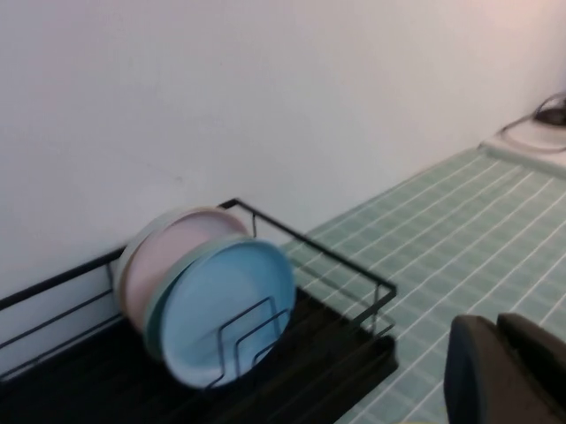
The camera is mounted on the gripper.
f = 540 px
Give the 3D distance separating the dish rack near (336, 354) and the spot at pixel (26, 365). No need to be exact. Write numbers in words.
=> Thirty-seven centimetres.
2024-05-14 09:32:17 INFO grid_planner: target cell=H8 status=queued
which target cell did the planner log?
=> H8
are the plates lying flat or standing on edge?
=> They're standing on edge, leaning a bit.
What is the depth value of the dish rack near (336, 354)? No need to be exact. Write numbers in words.
=> Sixty-six centimetres.
distance camera the spot at pixel (271, 191)
No need to be exact. Write numbers in words.
=> Eighty-six centimetres.
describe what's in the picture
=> A few pastel plates stand in a black dish rack on a pale green tiled surface against a white wall, with a dark gripper part at the lower right.
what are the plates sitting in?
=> a black dish rack
